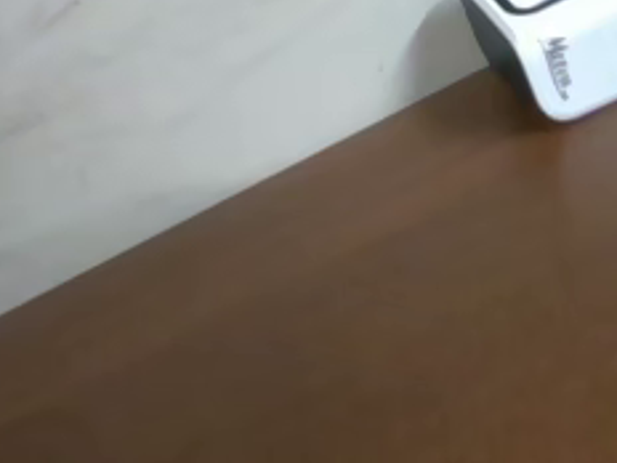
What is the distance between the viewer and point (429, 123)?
0.599m

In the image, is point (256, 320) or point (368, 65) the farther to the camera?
point (368, 65)

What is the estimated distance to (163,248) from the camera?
61.4cm

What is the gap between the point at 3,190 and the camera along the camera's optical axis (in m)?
0.606

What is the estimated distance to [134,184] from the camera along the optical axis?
62.4 cm

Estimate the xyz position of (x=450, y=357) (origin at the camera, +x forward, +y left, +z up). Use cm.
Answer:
(38.5, -6.2, -5.6)

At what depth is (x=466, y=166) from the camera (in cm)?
52.7

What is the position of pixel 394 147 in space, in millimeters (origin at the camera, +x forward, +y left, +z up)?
(591, -57, 56)

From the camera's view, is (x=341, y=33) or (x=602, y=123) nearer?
(x=602, y=123)

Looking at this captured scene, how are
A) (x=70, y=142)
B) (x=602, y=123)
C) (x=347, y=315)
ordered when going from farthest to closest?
(x=70, y=142), (x=602, y=123), (x=347, y=315)

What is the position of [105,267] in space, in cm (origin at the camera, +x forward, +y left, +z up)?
(63.1, 15.1, -2.7)

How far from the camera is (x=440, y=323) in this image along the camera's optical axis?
1.344ft

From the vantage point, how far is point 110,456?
0.428 m

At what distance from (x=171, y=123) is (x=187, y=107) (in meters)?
0.016

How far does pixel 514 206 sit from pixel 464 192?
0.042 meters

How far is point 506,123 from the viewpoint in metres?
0.552

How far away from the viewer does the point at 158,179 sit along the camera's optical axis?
62.6 centimetres

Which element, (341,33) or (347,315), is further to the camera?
(341,33)

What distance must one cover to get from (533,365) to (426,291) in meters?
0.087

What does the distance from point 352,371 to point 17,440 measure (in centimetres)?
20.5

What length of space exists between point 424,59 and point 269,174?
0.454 ft

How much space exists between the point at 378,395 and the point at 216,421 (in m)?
0.085

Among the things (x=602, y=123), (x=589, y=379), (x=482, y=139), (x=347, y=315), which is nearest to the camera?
(x=589, y=379)
